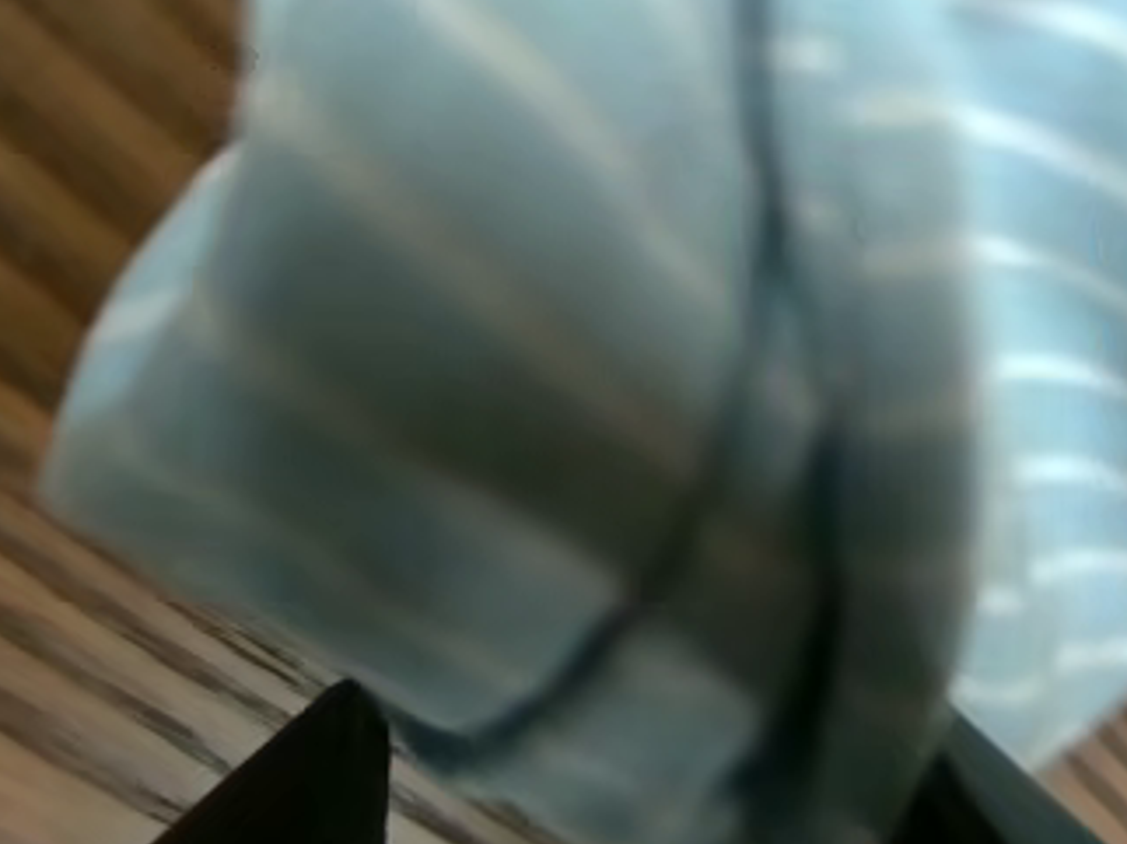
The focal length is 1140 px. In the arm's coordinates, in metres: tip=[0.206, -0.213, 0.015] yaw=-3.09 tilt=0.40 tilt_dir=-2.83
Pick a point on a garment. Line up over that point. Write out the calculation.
Garment: at (908, 78)
Where the gripper would land: (531, 571)
Offset right in the picture: about 0.018 m
Offset up in the picture: about 0.055 m
Picture right, in the arm's axes = (cos(yaw), sin(yaw)) = (cos(-3.09), sin(-3.09)) = (-0.999, -0.052)
Picture up, in the arm's axes = (-sin(yaw), cos(yaw)) = (0.052, -0.999)
Move = offset right * picture right + offset up * picture up = 0.018 * (-0.999, -0.052) + 0.055 * (0.052, -0.999) = (-0.015, -0.056) m
Target = tip + move = (0.206, -0.213) + (-0.015, -0.056) = (0.191, -0.269) m
Distance to move = sqrt((-0.015)^2 + (-0.056)^2) = 0.058 m
Already lined up (within 0.02 m)? 0.058 >= 0.02, so no
